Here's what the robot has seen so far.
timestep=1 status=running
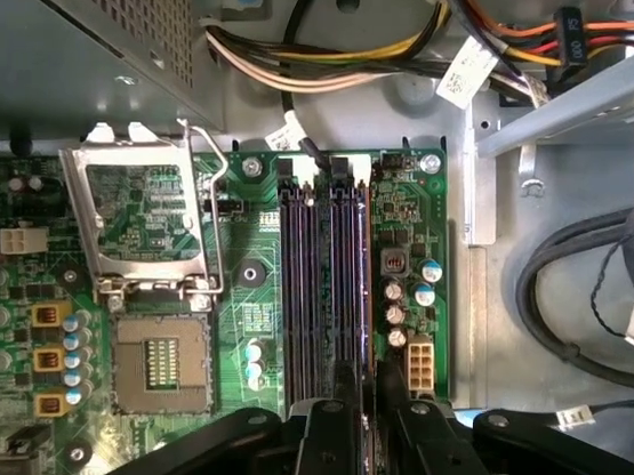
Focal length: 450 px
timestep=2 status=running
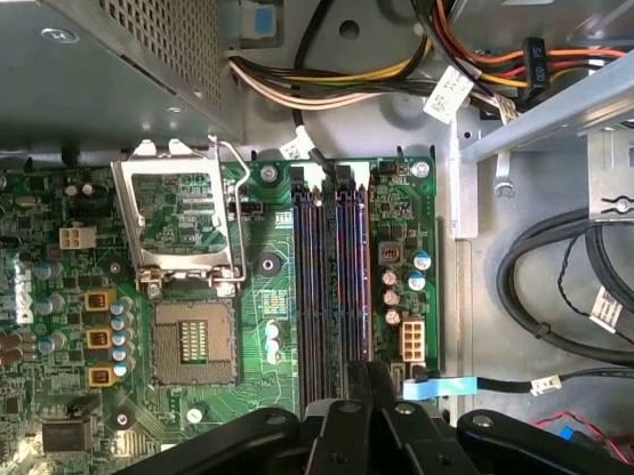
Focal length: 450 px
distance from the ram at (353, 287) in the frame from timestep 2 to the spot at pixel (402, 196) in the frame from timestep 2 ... 4.9 cm
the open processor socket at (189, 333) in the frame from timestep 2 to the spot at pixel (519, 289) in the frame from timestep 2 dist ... 16.7 cm
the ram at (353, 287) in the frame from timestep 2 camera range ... 20.9 cm
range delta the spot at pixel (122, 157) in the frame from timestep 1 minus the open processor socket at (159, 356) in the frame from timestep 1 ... -2.6 cm
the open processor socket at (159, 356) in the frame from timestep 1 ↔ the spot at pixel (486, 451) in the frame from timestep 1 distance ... 13.6 cm
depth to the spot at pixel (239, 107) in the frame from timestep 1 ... 19.3 cm
